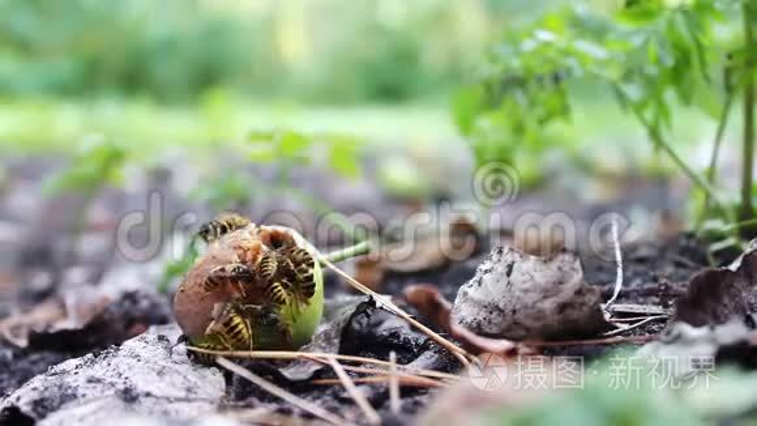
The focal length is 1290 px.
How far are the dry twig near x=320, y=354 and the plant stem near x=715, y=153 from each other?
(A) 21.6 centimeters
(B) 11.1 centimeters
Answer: (A) 21.6 centimeters
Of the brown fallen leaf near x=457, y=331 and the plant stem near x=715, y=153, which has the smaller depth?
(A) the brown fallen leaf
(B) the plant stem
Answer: (A) the brown fallen leaf
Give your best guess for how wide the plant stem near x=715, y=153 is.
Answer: 0.3 centimeters
